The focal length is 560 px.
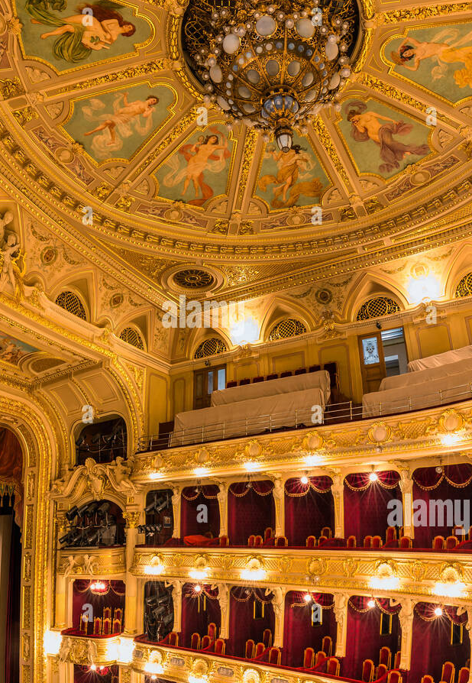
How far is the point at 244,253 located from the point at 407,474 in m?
8.54

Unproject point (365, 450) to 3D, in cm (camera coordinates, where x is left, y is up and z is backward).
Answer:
(-326, -276, -1428)

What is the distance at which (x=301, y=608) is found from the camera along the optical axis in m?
15.8

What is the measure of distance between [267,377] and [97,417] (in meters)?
6.71

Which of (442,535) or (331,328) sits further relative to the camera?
(331,328)

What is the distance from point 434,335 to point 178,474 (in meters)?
9.03

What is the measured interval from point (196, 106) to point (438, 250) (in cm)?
840

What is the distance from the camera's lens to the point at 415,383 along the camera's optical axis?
15397 millimetres

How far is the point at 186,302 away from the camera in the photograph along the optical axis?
67.8 ft

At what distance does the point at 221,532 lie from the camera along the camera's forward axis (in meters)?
17.6

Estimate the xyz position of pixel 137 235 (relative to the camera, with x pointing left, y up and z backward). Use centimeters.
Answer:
(310, 330, -1728)

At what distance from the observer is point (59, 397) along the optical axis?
20737mm

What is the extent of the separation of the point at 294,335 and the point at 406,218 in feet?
17.4

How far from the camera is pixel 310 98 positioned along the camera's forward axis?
12167mm

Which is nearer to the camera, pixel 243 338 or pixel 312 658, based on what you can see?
pixel 312 658

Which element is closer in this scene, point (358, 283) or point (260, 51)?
point (260, 51)

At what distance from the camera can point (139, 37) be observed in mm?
12383

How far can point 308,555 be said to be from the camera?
1485cm

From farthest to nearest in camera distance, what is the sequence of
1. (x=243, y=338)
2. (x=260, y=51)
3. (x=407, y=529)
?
(x=243, y=338)
(x=407, y=529)
(x=260, y=51)

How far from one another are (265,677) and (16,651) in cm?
1080

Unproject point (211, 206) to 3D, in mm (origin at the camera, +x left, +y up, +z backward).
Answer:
(770, 4075, -16920)

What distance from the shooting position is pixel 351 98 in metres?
14.1

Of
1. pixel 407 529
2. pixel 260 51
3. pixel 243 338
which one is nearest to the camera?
pixel 260 51
